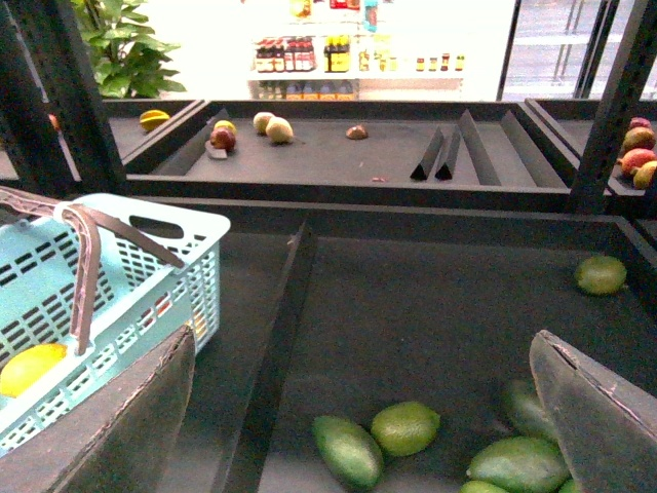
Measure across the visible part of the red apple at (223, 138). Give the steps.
Actual span ≈ 8.0 cm
Edges: (210, 135), (235, 142)
Apparent span = √((235 - 210)² + (142 - 135)²) = 26 px
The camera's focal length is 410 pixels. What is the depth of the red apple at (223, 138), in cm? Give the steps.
Depth = focal length × actual span / apparent span = 410 × 8.0 / 26 = 126.2 cm
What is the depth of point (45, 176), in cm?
90.4
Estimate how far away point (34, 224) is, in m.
0.561
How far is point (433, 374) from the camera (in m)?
0.582
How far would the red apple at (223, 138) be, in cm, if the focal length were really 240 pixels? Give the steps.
Depth = focal length × actual span / apparent span = 240 × 8.0 / 26 = 73.8 cm
